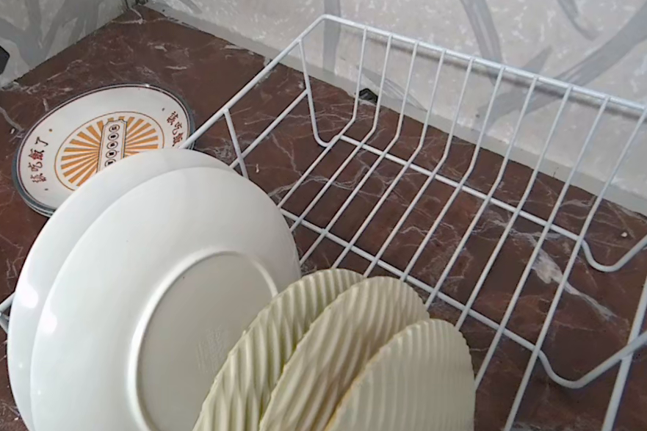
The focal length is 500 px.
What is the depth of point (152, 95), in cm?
60.7
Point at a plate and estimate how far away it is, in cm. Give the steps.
Location: (114, 123)
Edge pixels: (16, 181), (173, 96)
Apparent span = sqrt((173 - 16)**2 + (181 - 96)**2) = 179 px
Real span ~ 19.7 cm
Depth = focal length * real span / apparent span = 500 * 19.7 / 179 = 55.0 cm
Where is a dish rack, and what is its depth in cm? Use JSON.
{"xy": [466, 175], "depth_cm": 49.1}
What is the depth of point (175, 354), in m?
0.272
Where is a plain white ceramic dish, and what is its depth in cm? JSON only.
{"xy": [172, 270], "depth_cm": 27.3}
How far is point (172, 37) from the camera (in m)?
0.734
